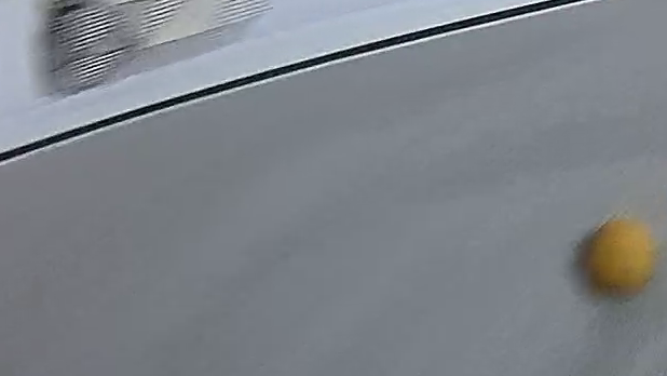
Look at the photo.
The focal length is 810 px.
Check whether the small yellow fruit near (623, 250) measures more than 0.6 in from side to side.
yes
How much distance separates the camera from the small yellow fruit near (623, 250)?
11.1 in
